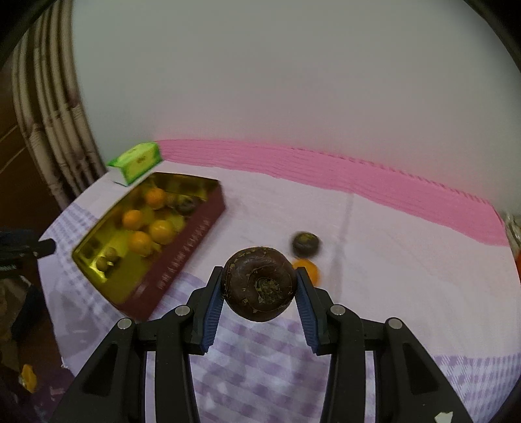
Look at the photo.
### Which direction, right or left, would the large orange seen at (154,197) need to go to end up on the other side of the dark brown fruit seen at (259,278) as seen by the camera?
right

### If a cord tied at the lens exactly reached the large orange seen at (154,197), would it be too short for the dark brown fruit seen at (259,278)?
no

### Which side of the dark brown fruit seen at (259,278), right or left, should a spoon go if it must sit between the dark brown fruit seen at (259,278) and the large orange seen at (154,197) in the picture?
left

